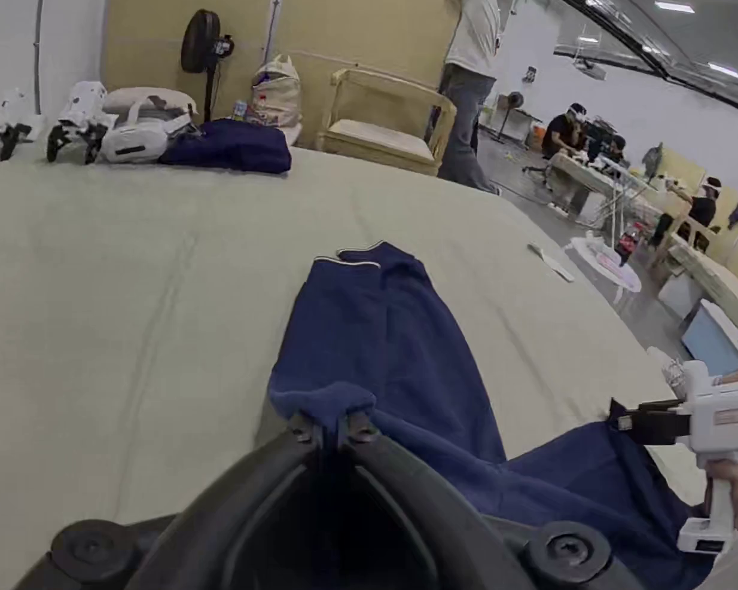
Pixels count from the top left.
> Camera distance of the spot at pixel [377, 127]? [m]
1.612 m.
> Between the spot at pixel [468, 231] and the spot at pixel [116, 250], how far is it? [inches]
27.1 in.
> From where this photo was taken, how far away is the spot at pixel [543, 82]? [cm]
602.9 cm.
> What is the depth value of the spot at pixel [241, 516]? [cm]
6.3 cm.
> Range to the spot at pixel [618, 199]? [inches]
110.5 in.
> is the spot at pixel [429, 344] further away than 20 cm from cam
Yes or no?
Yes.
